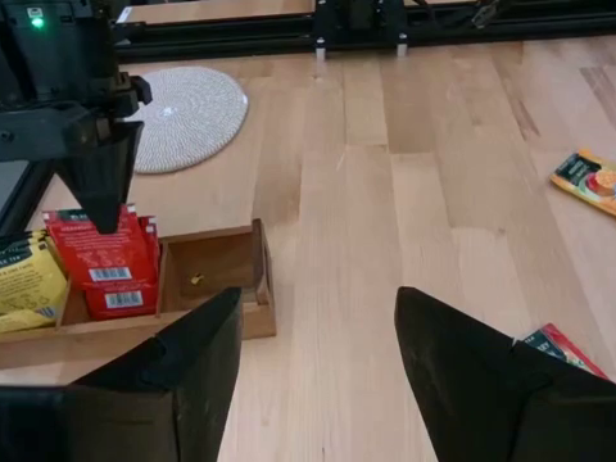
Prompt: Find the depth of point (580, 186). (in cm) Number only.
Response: 39.8

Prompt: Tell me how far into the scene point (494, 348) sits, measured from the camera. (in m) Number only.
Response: 0.075

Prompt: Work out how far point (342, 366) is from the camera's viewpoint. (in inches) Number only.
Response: 12.5

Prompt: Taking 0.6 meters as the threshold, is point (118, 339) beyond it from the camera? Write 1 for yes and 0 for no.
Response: 0

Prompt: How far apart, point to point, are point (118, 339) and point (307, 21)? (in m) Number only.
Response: 0.494

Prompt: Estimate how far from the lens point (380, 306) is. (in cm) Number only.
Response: 34.6

